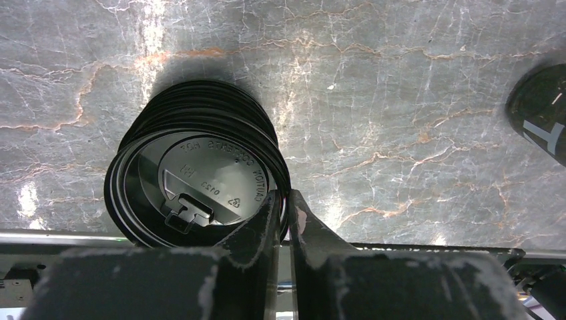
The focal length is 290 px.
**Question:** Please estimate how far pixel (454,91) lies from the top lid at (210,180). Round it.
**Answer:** My estimate is 21 cm.

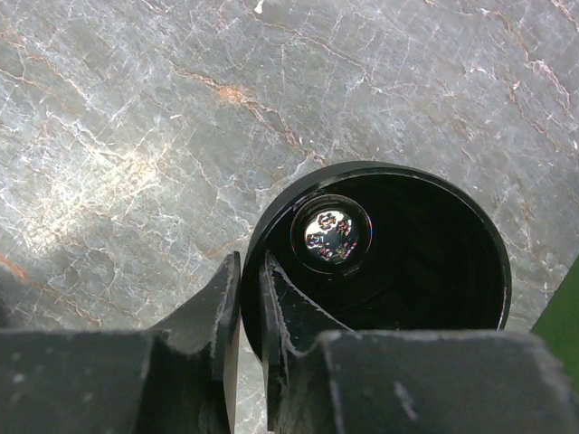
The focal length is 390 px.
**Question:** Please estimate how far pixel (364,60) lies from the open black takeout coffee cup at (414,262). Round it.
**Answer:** My estimate is 15 cm.

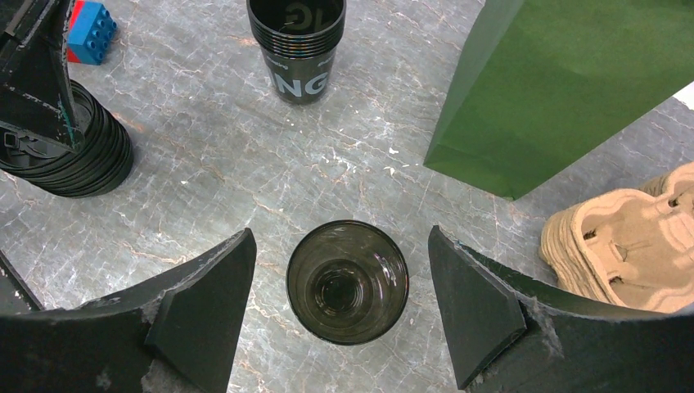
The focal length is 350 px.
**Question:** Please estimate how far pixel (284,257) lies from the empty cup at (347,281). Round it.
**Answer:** My estimate is 7 cm.

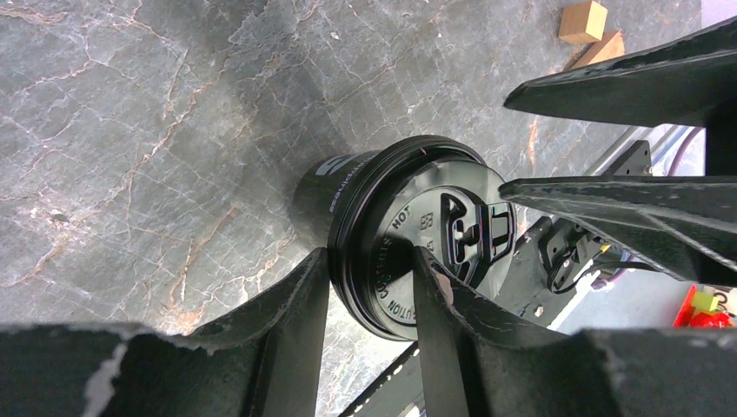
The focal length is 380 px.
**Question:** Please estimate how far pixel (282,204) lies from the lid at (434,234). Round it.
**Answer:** My estimate is 11 cm.

